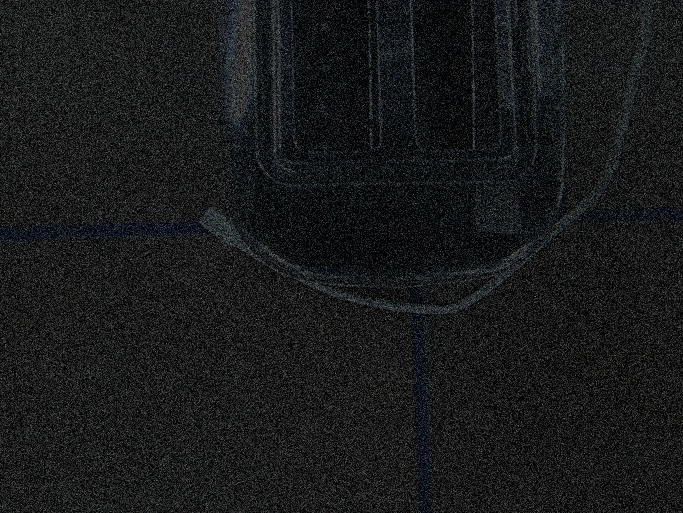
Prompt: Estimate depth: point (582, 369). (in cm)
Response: 40.2 centimeters

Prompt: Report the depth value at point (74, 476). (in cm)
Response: 39.1 centimeters

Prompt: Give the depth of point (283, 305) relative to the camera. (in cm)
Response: 40.1 centimeters

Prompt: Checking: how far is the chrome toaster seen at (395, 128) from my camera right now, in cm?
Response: 21.9 centimeters

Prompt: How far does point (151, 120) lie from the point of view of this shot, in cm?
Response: 40.6 centimeters

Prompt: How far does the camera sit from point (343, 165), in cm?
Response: 21.9 centimeters

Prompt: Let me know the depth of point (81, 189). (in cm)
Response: 40.2 centimeters

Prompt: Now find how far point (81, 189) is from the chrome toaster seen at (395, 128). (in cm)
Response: 29.8 centimeters

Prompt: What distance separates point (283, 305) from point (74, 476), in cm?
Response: 21.3 centimeters

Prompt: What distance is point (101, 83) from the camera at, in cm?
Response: 40.7 centimeters

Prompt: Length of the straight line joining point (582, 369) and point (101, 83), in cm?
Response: 45.7 centimeters

